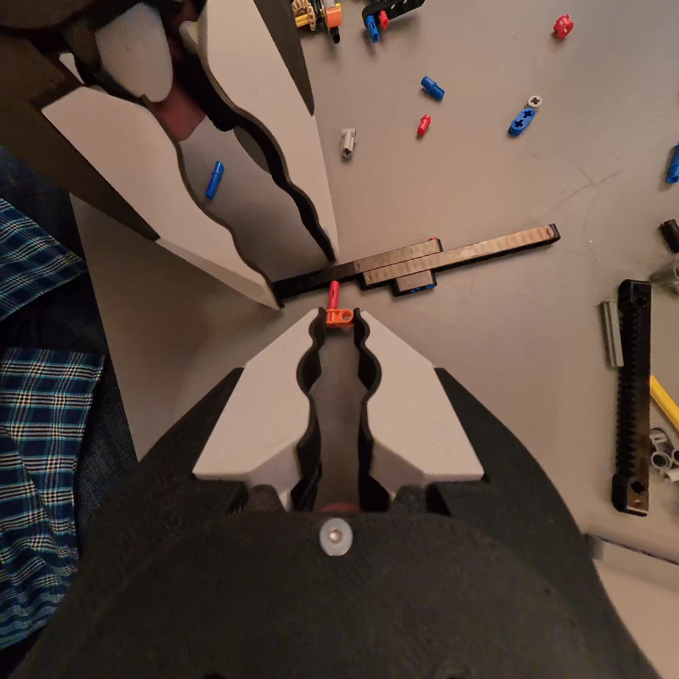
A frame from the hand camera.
[request] Say which is nearer to the lens: the blue pin at 214,180 or the orange connector at 338,317.
[reply] The orange connector
[request] Between pixel 480,547 and the grey pin at 347,142, what's the distance in millimeters?
[reply] Roughly 194 millimetres
[request] From this vantage point, how far off is the black beam assembly at 415,259 in millimeters?
[reply] Roughly 154 millimetres
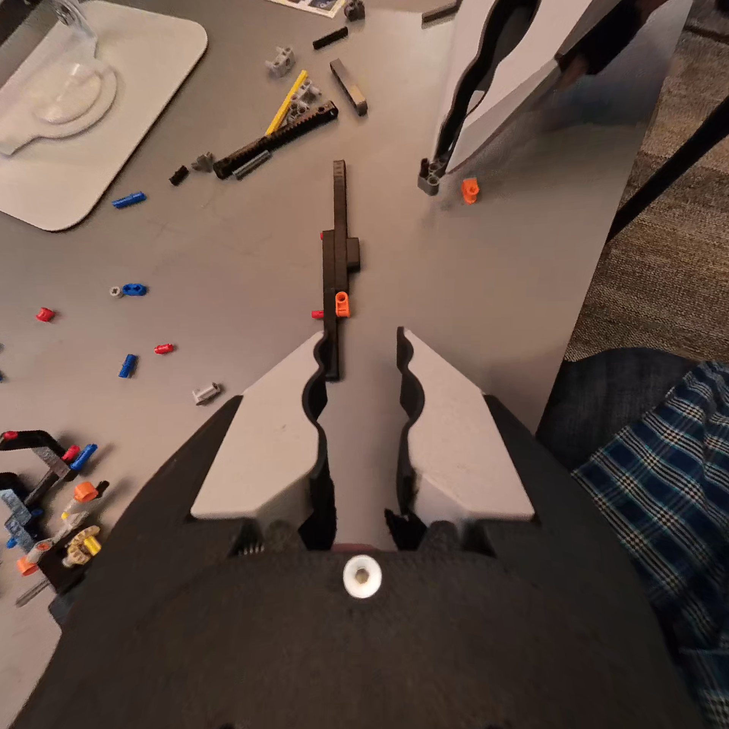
[request] Say which is nearer to the lens: the black beam assembly at 337,256 or pixel 312,397.
[reply] Pixel 312,397
[request] Between pixel 397,3 and the black beam assembly at 337,256, what's the distance in millimeters?
[reply] Roughly 244 millimetres
[request] From this vantage point, how far off is pixel 174,1 in millimeters?
[reply] Roughly 288 millimetres
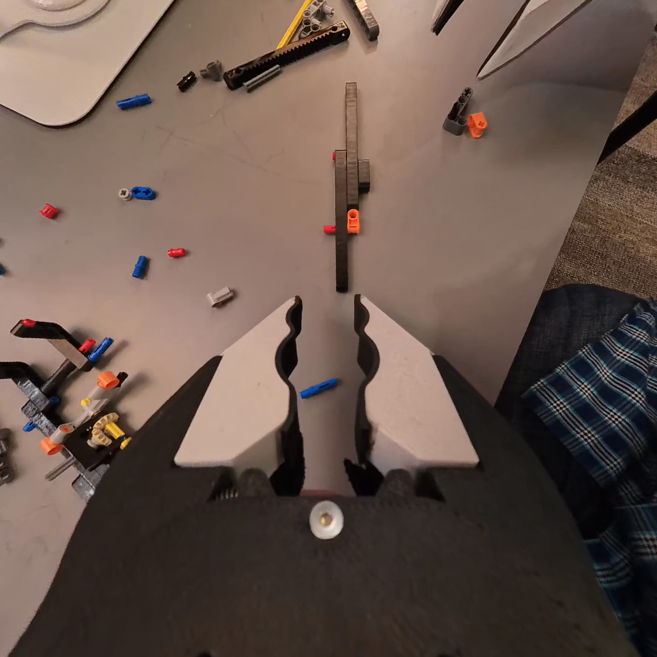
[request] Between the grey table at 248,142 and the loose blue pin at 318,388, what's the distance in millimeters?
[reply] Roughly 185 millimetres
[request] From this vantage point, how far off is the loose blue pin at 318,388 in millimeters?
[reply] Roughly 167 millimetres
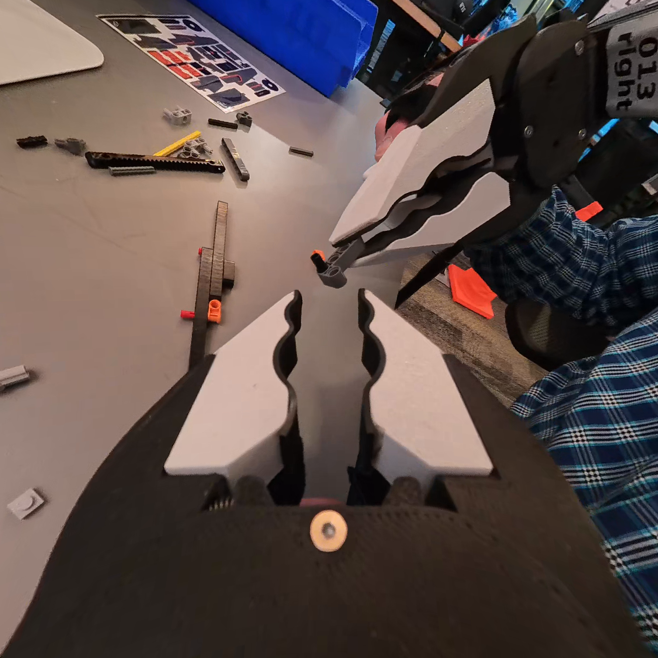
[request] Between the long black beam assembly at 214,273 and the blue bin at 283,20, what's the distance in millimeters?
[reply] Roughly 450 millimetres
[request] From this vantage point, how far off is the sticker sheet at 194,61 in millimeters?
[reply] Roughly 355 millimetres
